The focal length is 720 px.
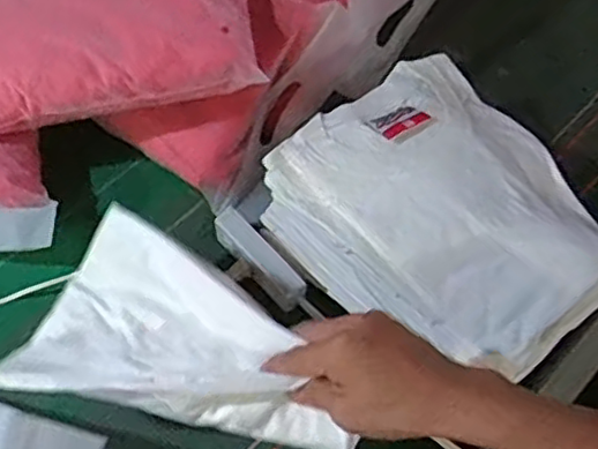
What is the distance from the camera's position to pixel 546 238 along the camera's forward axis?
0.62 m

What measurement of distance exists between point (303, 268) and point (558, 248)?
0.23 meters

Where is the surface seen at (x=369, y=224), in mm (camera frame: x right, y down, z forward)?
(61, 1, 642)

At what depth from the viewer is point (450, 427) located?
45.3 cm

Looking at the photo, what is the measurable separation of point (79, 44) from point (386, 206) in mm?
314

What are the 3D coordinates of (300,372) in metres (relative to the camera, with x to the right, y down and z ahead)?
(0.001, 0.101, 0.489)

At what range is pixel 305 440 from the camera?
0.52 m

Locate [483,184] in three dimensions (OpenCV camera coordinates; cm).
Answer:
(15.8, -3.4, 64.8)

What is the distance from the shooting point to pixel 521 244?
0.62 metres

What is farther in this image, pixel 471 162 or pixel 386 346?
pixel 471 162

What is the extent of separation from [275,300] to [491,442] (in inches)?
11.60

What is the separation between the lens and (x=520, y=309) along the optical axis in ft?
2.00

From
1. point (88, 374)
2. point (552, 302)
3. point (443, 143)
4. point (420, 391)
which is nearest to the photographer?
point (420, 391)

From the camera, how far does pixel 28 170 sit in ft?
2.23

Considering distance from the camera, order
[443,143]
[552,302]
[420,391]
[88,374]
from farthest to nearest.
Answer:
[443,143] > [552,302] > [88,374] > [420,391]

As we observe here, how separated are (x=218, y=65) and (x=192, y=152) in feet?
0.36

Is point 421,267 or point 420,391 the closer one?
point 420,391

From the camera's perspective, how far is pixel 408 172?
650 mm

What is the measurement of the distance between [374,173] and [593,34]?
483 millimetres

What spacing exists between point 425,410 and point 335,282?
0.25m

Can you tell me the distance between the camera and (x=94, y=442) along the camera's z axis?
0.46 meters

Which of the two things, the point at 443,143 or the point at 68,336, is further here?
the point at 443,143

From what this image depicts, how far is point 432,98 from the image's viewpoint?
0.70m
